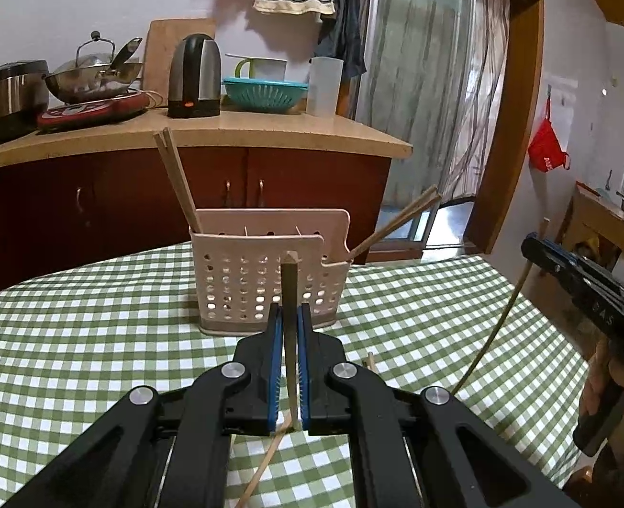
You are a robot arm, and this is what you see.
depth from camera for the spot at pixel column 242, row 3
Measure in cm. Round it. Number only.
79
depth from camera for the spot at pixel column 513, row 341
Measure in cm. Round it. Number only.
41
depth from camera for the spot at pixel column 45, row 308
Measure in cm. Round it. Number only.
30
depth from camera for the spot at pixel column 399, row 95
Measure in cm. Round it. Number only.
144
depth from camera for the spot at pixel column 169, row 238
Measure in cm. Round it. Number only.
65
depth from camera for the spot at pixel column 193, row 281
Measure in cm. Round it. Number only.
43
